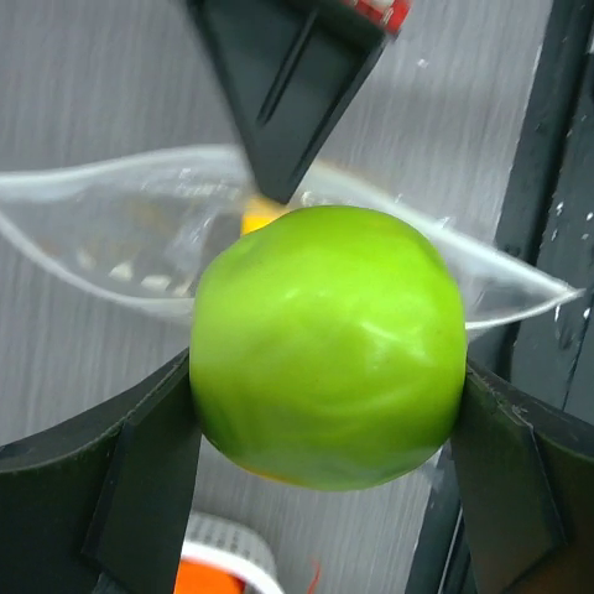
* **the green apple est. width (centimeters):** 6.8
